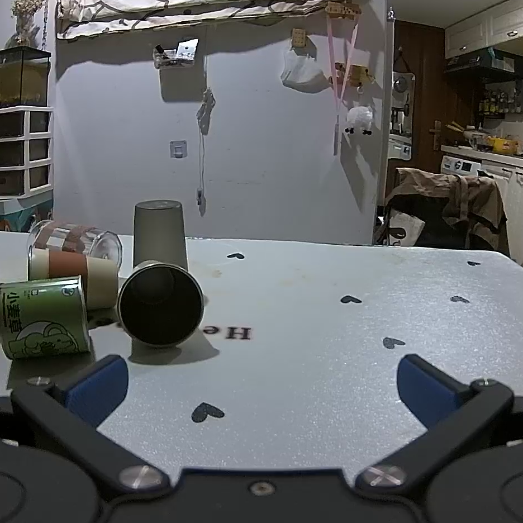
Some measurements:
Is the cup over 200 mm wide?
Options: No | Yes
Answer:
No
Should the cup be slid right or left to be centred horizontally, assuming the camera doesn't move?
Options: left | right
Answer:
right
